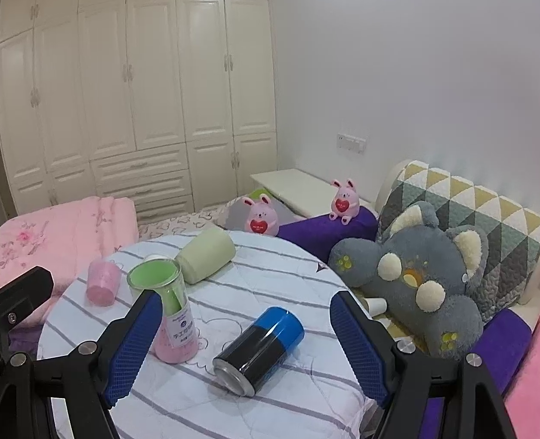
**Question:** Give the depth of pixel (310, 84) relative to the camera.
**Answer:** 164.7 centimeters

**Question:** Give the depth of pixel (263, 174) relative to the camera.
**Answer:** 194.6 centimeters

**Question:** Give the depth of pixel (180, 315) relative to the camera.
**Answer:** 28.7 centimeters

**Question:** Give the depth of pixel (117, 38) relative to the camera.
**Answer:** 139.9 centimeters

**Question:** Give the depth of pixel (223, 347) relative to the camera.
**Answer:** 33.5 centimeters

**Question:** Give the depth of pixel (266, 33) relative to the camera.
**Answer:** 186.0 centimeters

